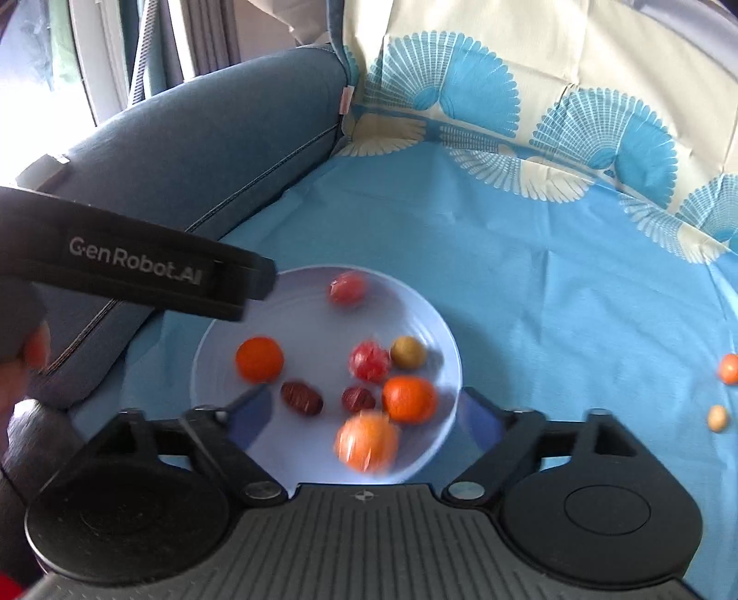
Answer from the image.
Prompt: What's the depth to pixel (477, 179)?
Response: 455 mm

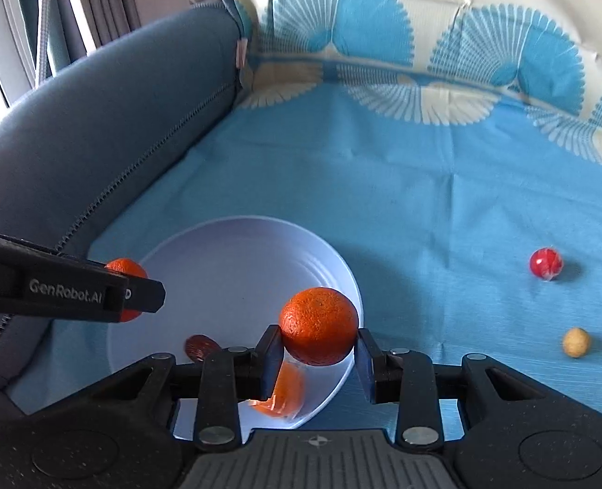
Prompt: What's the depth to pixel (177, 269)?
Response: 291 mm

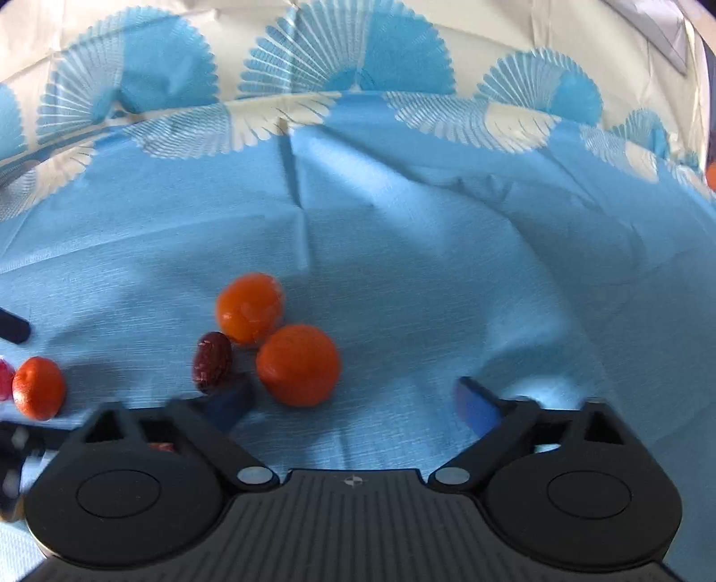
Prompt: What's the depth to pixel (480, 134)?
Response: 336 mm

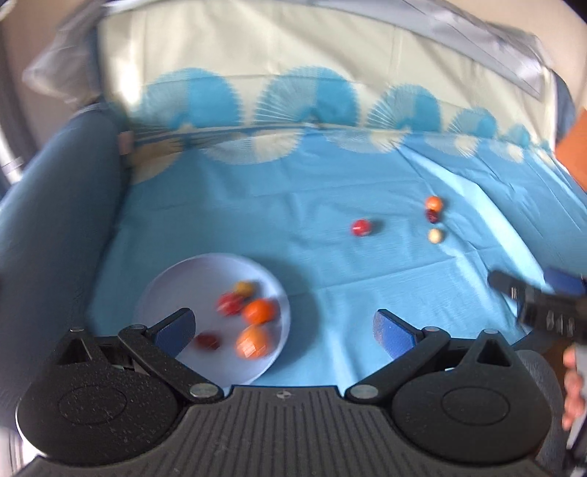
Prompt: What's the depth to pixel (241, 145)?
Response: 607 mm

